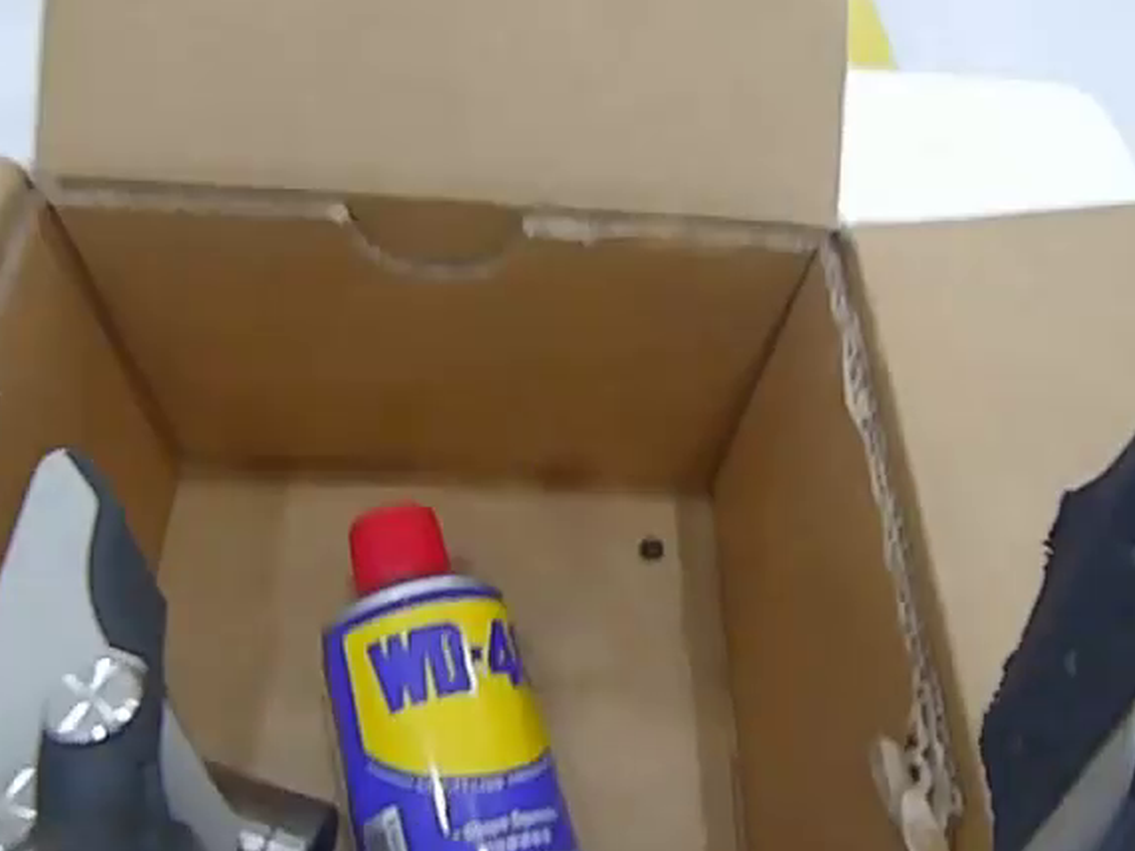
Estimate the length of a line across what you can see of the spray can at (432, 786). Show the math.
Physical span ~ 5.9 cm
Endpoints: (350, 809), (549, 754)
Span in the image = sqrt((549 - 350)**2 + (809 - 754)**2) = 206 px
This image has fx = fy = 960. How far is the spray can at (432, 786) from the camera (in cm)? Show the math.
Depth = focal length * physical span / span in the image = 960 * 5.9 / 206 = 27.5 cm
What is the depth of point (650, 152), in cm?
27.5
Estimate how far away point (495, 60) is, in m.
0.268
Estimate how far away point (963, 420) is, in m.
0.238
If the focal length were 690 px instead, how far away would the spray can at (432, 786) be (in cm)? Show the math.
Depth = focal length * physical span / span in the image = 690 * 5.9 / 206 = 19.8 cm
